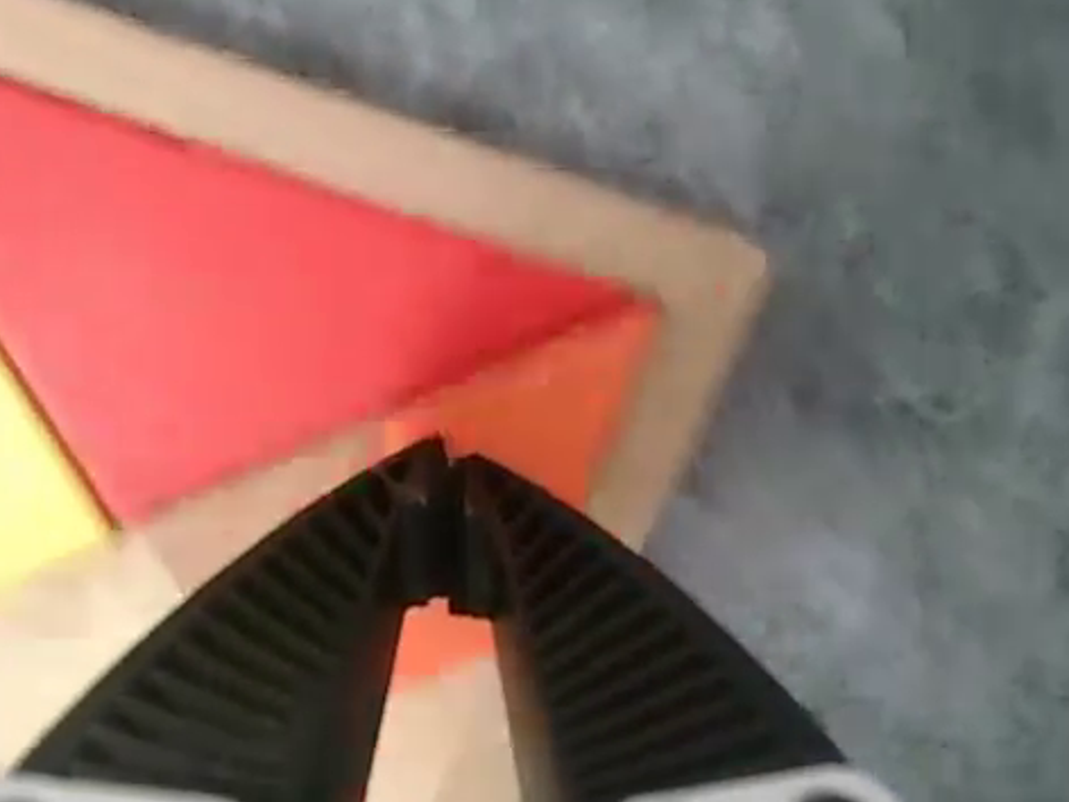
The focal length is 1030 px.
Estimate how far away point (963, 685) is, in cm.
14.8
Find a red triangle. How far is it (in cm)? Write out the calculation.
Pixel: (202, 311)
Edges: (100, 498), (217, 153)
Size in pixels = sqrt((217 - 100)^2 + (498 - 153)^2) = 364 px
Real size: about 4.6 cm
Depth = focal length * real size / size in pixels = 1030 * 4.6 / 364 = 13.0 cm
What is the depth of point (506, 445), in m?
0.127
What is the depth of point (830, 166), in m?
0.128
